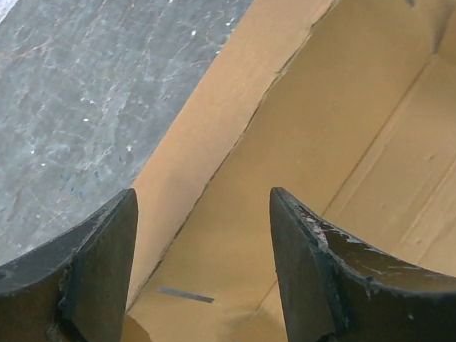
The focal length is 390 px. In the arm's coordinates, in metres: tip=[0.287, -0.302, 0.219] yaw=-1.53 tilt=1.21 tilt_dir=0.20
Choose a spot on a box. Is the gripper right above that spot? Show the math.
Box: at (356, 94)
Where the gripper would land: (291, 233)
Error right in the picture ≈ 0.063 m
Error up in the picture ≈ 0.093 m
Picture right, in the arm's axes = (cos(yaw), sin(yaw)) = (cos(-1.53), sin(-1.53)) = (0.041, -0.999)
Picture up, in the arm's axes = (-sin(yaw), cos(yaw)) = (0.999, 0.041)
Move = error right * picture right + error up * picture up = 0.063 * (0.041, -0.999) + 0.093 * (0.999, 0.041) = (0.095, -0.059) m
New position = tip + move = (0.287, -0.302) + (0.095, -0.059) = (0.382, -0.361) m
Length of the move = sqrt(0.095^2 + (-0.059)^2) = 0.112 m
Lined up (within 0.02 m)? 0.112 >= 0.02, so no
